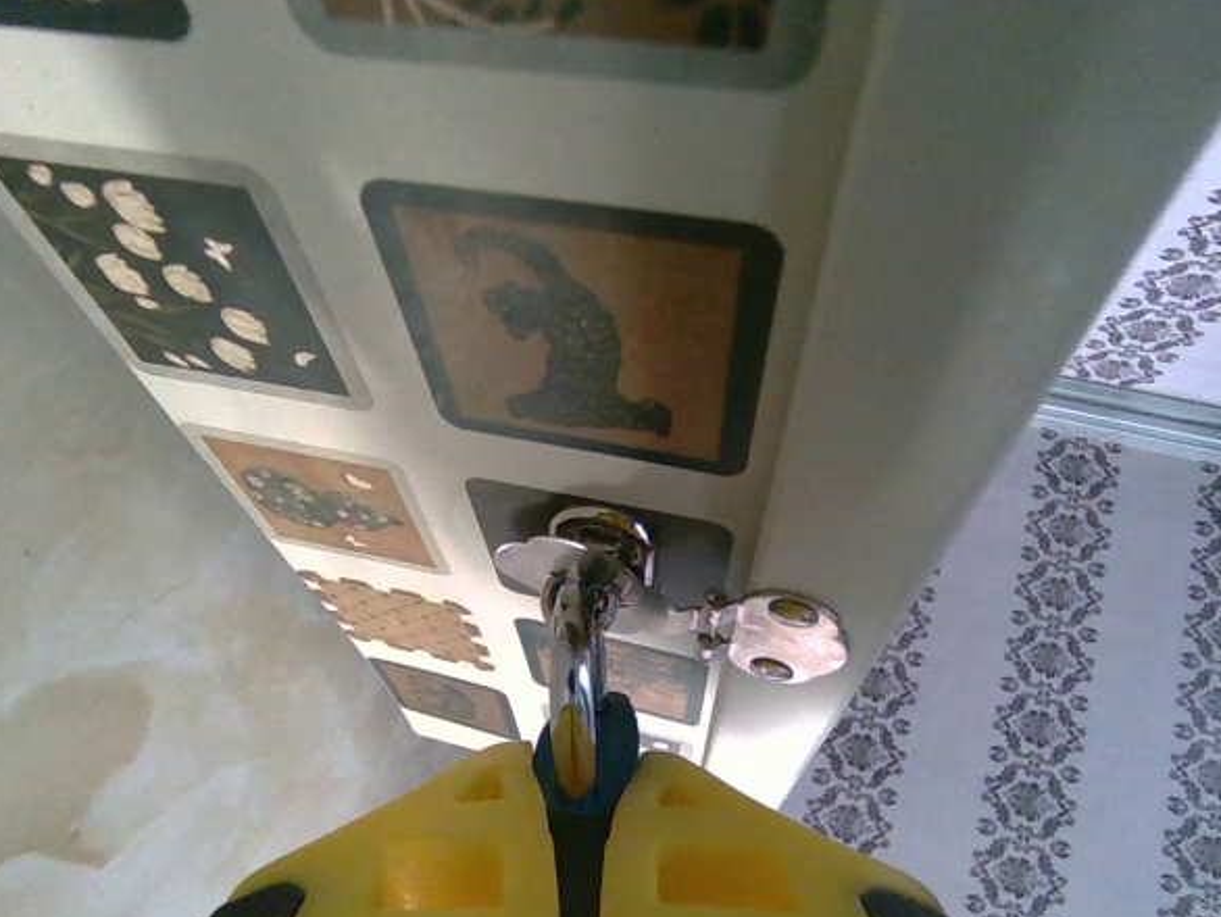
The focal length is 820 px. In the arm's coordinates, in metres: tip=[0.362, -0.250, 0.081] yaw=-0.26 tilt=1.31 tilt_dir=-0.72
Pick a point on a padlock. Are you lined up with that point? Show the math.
Padlock: at (576, 603)
Where the gripper would land if it went straight down: (105, 651)
Gap right in the picture: about 0.013 m
Gap up in the picture: about 0.022 m
Picture right, in the arm's axes = (cos(yaw), sin(yaw)) = (cos(-0.26), sin(-0.26)) = (0.966, -0.257)
Picture up, in the arm's axes = (-sin(yaw), cos(yaw)) = (0.257, 0.966)
Move = gap right * picture right + gap up * picture up = 0.013 * (0.966, -0.257) + 0.022 * (0.257, 0.966) = (0.018, 0.018) m
Goal = tip + move = (0.362, -0.250) + (0.018, 0.018) = (0.380, -0.232) m
Length of the move = sqrt(0.018^2 + 0.018^2) = 0.025 m
Lined up (within 0.02 m)? 0.025 >= 0.02, so no
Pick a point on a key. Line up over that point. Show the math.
Key: at (578, 678)
Where the gripper would land if it went straight down: (105, 651)
Gap right in the picture: about 0.005 m
Gap up in the picture: about 0.020 m (measured parallel to the ground, though from here the point appears below the landing spot)
Picture right, in the arm's axes = (cos(yaw), sin(yaw)) = (cos(-0.26), sin(-0.26)) = (0.966, -0.257)
Picture up, in the arm's axes = (-sin(yaw), cos(yaw)) = (0.257, 0.966)
Move = gap right * picture right + gap up * picture up = 0.005 * (0.966, -0.257) + 0.020 * (0.257, 0.966) = (0.010, 0.018) m
Goal = tip + move = (0.362, -0.250) + (0.010, 0.018) = (0.372, -0.232) m
Length of the move = sqrt(0.010^2 + 0.018^2) = 0.021 m
Lined up before moving (within 0.02 m)? 0.021 >= 0.02, so no
